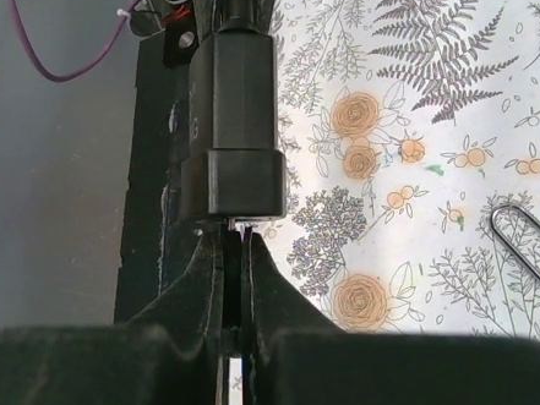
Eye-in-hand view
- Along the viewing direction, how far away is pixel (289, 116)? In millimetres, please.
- About 419 mm.
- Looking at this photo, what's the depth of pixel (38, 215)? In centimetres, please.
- About 56.0 cm.
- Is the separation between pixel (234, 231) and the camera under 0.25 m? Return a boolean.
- True
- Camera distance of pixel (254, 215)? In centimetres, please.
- About 11.8 cm.
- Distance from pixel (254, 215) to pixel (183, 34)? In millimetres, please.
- About 443 mm.
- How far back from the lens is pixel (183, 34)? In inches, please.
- About 20.1 in.
